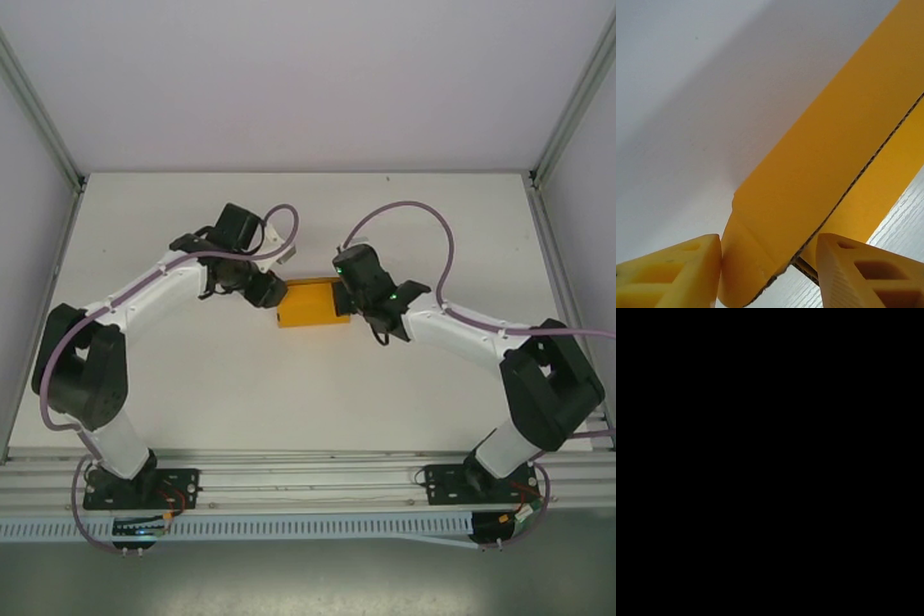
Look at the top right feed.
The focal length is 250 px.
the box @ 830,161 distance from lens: 8 cm
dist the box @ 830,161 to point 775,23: 17 cm
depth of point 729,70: 20 cm
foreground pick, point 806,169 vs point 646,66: Point 806,169
